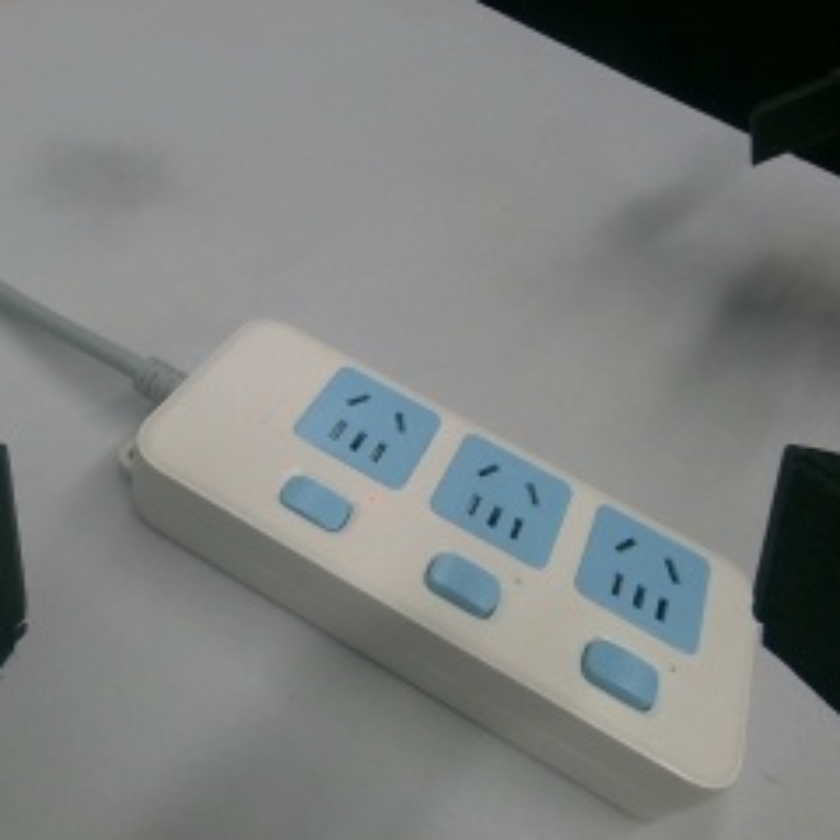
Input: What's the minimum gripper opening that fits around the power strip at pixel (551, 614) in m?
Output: 0.071 meters
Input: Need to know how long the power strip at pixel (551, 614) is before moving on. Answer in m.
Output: 0.161 meters
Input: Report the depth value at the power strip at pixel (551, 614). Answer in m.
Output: 0.183 meters
